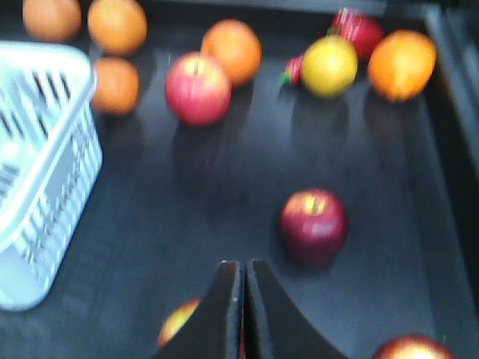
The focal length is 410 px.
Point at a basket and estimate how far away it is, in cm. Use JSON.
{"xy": [11, 83], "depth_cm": 51.3}
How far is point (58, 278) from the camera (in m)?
0.465
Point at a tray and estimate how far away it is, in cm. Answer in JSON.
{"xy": [184, 200], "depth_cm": 53.8}
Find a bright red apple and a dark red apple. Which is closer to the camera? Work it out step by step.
Bright red apple: at (197, 85), depth ~ 56.7 cm
Dark red apple: at (313, 214), depth ~ 42.8 cm
Depths: 42.8 < 56.7
Answer: dark red apple
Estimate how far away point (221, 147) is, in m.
0.602
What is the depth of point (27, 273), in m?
0.387
